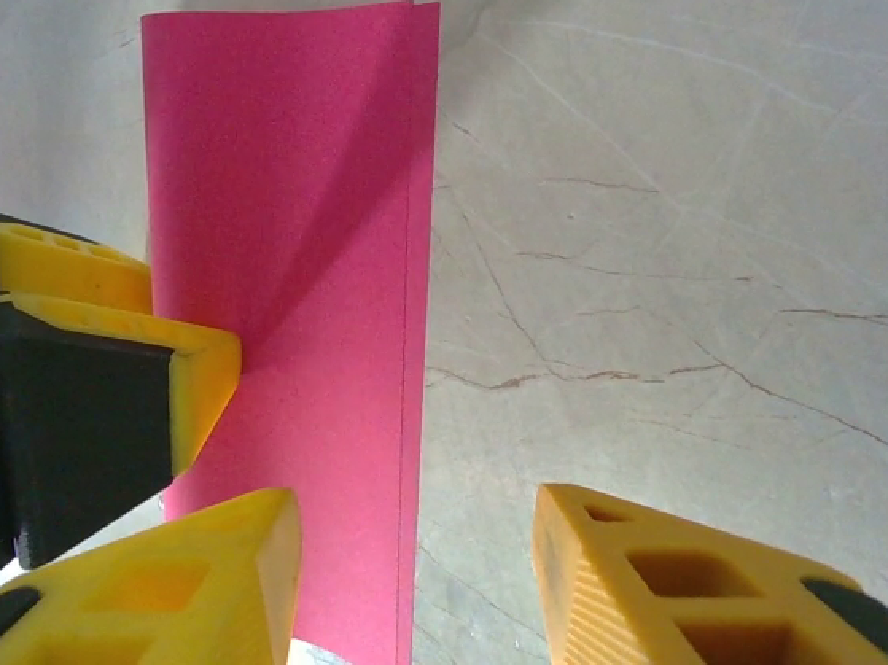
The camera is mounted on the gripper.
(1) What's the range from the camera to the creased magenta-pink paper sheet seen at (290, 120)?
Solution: 17cm.
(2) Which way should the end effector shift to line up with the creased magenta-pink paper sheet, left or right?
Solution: Left.
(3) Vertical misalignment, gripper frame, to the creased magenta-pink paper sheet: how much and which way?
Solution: 4cm up.
